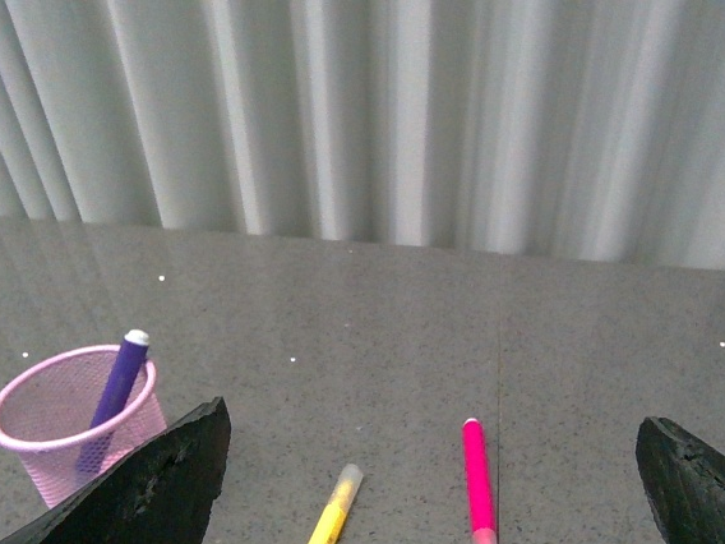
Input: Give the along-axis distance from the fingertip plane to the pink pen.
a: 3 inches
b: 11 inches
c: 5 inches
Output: c
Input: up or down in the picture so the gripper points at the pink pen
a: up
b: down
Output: b
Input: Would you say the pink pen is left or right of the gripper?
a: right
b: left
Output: a
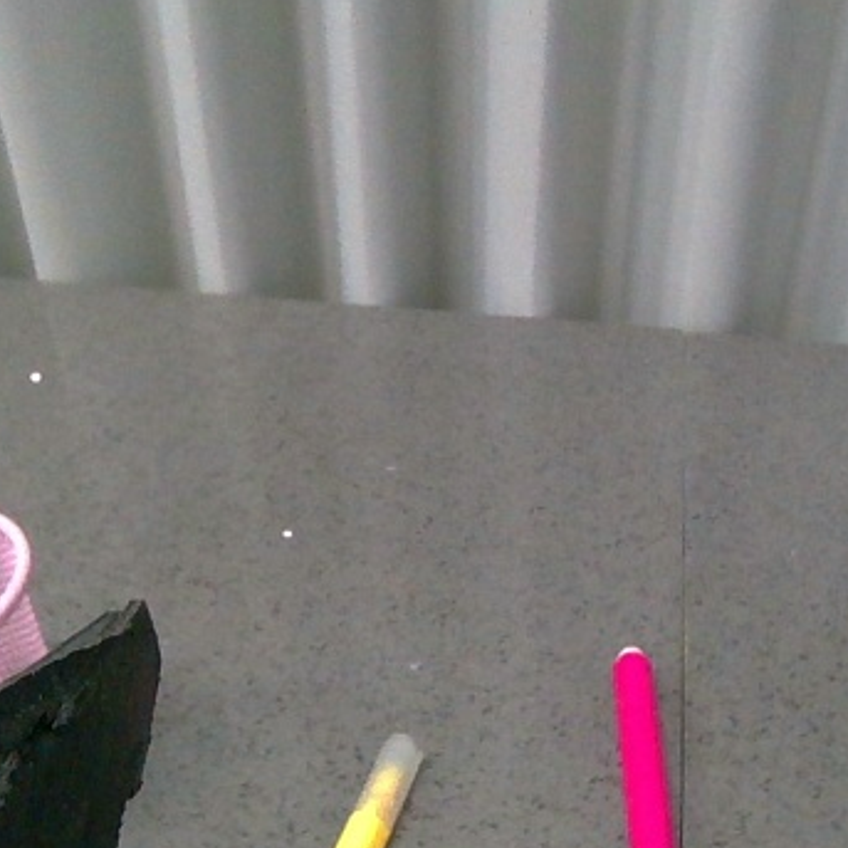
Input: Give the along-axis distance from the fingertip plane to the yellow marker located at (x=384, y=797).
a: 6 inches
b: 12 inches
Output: a
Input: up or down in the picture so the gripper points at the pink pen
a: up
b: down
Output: b
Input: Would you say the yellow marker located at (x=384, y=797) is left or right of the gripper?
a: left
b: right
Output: a
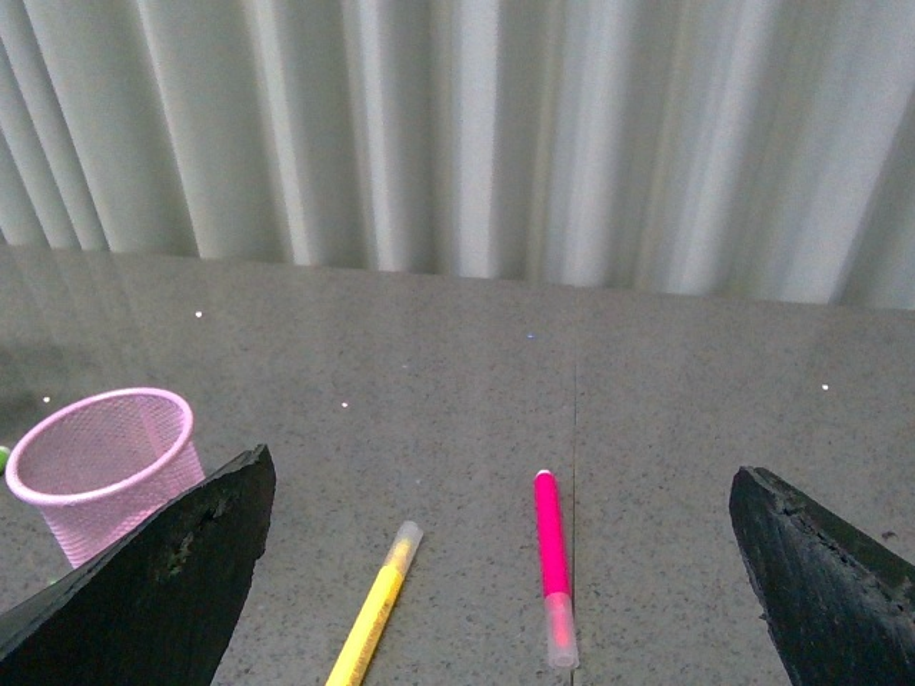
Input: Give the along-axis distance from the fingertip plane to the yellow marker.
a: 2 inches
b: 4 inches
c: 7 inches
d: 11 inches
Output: b
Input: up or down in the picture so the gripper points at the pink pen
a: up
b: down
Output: b
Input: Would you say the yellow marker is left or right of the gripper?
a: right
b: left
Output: b
